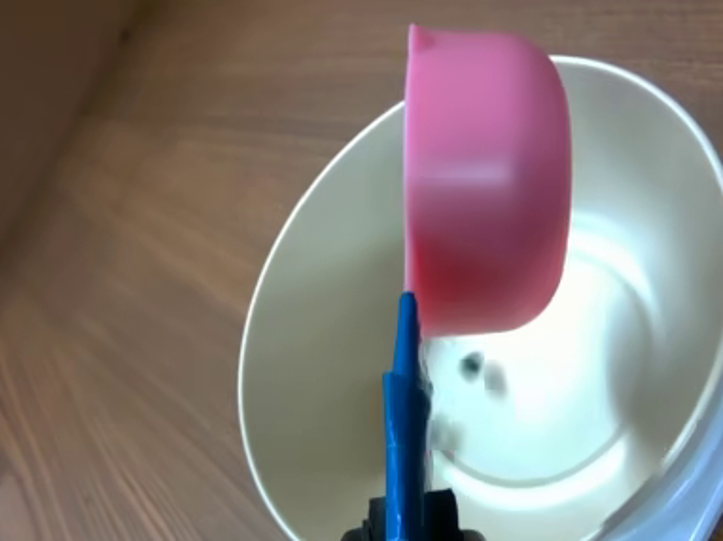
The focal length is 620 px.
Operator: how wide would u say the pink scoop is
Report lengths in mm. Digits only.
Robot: 33
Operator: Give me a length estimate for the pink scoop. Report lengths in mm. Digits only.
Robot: 63
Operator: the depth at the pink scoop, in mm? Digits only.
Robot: 119
